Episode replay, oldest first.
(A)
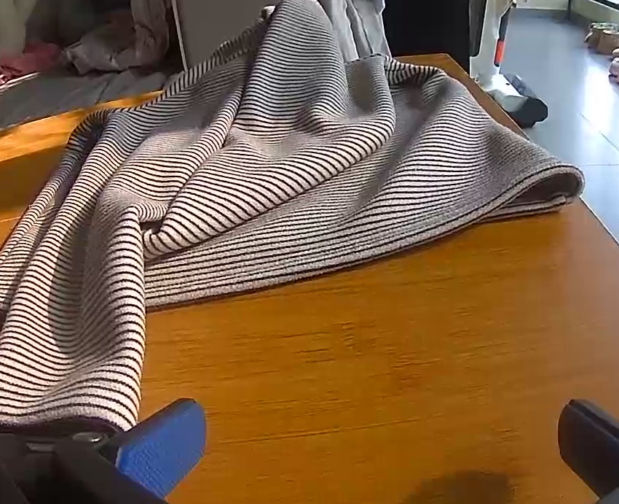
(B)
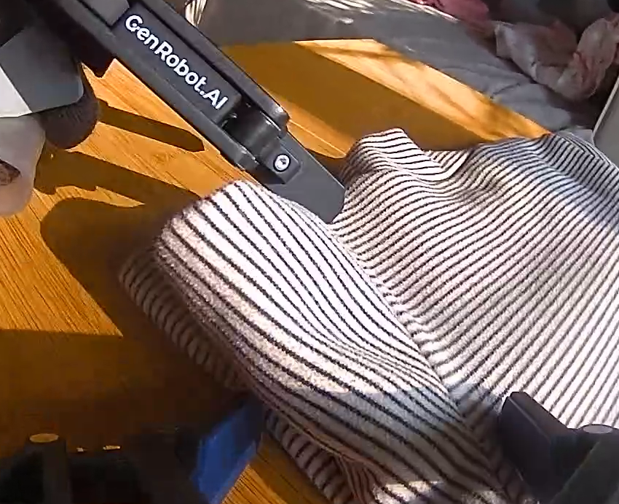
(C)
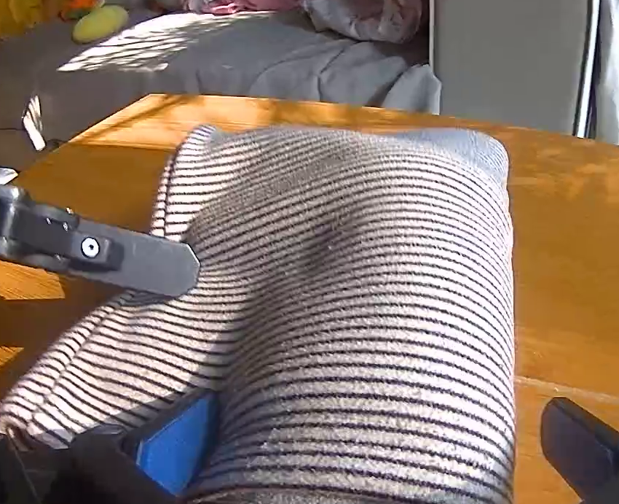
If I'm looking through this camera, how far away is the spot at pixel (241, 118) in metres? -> Depth: 0.483 m.
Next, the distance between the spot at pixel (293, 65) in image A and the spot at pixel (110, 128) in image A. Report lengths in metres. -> The distance is about 0.144 m.
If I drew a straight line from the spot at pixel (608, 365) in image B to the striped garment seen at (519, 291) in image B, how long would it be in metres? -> Roughly 0.048 m.
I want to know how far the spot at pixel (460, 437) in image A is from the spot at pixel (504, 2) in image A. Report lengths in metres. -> ~1.778 m
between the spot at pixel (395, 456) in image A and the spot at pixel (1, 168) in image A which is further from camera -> The spot at pixel (1, 168) in image A.
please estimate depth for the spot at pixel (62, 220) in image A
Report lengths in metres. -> Around 0.294 m.
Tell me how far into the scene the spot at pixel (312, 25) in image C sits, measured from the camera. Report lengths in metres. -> The spot at pixel (312, 25) in image C sits about 1.084 m away.
